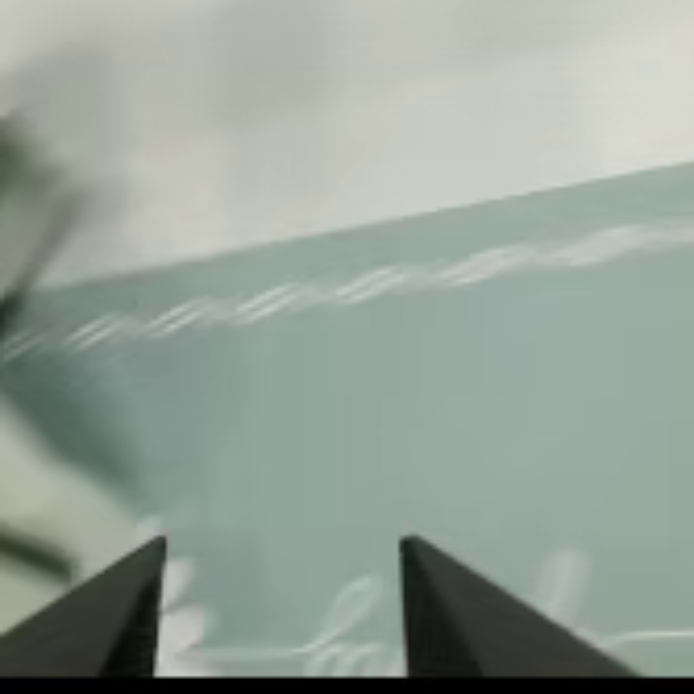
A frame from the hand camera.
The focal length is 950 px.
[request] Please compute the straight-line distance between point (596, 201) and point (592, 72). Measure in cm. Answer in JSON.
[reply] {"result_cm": 3.8}
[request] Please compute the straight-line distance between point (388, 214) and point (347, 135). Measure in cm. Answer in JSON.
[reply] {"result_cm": 3.0}
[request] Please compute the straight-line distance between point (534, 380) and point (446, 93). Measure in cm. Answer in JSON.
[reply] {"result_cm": 9.5}
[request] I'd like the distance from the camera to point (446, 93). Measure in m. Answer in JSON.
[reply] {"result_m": 0.310}
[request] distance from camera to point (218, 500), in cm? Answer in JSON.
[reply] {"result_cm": 33.9}
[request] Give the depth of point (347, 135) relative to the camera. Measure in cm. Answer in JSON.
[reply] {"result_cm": 32.1}
